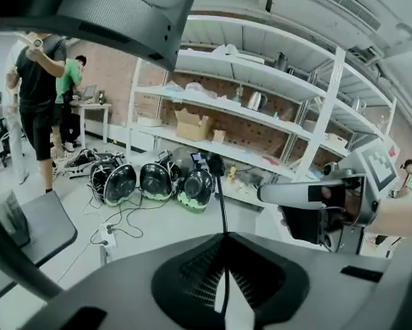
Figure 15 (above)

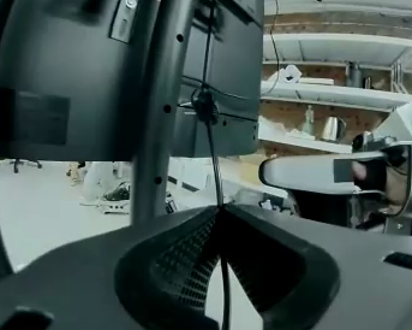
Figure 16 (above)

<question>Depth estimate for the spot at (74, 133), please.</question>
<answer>~214 millimetres.</answer>
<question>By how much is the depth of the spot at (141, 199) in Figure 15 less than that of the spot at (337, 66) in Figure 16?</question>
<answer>227 millimetres.</answer>
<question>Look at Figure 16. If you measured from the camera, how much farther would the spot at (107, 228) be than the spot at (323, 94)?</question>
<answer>~352 millimetres.</answer>
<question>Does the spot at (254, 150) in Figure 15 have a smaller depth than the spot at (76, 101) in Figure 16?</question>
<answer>No.</answer>
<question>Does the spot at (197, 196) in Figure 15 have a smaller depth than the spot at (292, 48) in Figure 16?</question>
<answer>Yes.</answer>
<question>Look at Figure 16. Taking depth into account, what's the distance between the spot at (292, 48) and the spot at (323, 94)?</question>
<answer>~538 millimetres.</answer>
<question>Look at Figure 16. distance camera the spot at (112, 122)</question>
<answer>~245 millimetres.</answer>
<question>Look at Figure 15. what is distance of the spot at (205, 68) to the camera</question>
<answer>~1360 millimetres.</answer>
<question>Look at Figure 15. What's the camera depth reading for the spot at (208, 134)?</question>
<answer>~1455 millimetres.</answer>
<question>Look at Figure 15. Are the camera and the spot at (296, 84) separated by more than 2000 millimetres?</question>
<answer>No.</answer>
